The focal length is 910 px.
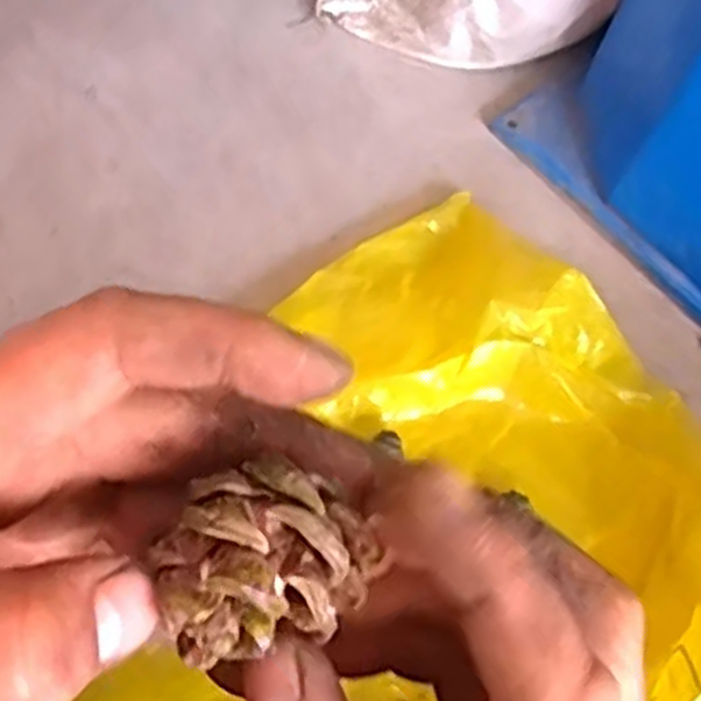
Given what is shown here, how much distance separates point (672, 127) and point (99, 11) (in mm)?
679

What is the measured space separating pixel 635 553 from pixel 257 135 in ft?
1.884

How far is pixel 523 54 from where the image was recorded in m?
1.029

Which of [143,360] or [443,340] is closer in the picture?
[143,360]

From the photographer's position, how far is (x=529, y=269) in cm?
89.5

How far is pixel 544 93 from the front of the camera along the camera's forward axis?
3.411ft

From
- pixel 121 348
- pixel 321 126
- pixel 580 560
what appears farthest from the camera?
pixel 321 126

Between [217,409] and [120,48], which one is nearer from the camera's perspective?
[217,409]

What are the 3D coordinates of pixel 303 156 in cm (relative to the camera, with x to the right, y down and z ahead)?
(-5.2, -20.9, 97.4)

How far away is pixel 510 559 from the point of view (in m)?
0.160

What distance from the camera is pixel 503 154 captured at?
1.012 meters

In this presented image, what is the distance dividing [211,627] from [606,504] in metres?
0.744

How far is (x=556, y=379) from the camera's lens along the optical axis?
86.0 centimetres

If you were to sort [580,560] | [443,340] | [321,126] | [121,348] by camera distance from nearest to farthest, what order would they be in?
[121,348] → [580,560] → [443,340] → [321,126]

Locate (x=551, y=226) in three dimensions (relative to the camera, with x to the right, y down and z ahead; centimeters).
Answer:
(21.5, -13.4, 98.9)

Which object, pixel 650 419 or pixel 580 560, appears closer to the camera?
pixel 580 560

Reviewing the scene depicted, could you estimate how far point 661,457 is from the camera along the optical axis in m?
0.854

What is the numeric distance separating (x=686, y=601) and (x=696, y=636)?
3.7 cm

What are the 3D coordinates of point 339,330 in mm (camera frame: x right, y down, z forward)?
(-11, -20, 864)

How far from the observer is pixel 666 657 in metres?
0.743

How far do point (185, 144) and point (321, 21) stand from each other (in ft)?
0.837

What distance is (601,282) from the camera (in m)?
0.967

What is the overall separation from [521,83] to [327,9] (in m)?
0.243
